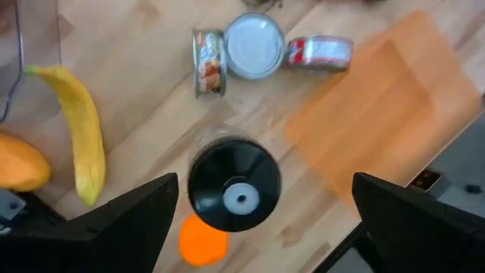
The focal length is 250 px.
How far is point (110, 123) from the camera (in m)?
0.342
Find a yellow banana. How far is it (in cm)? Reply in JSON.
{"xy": [74, 98], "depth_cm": 29.7}
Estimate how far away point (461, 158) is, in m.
0.422
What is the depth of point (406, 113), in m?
0.416
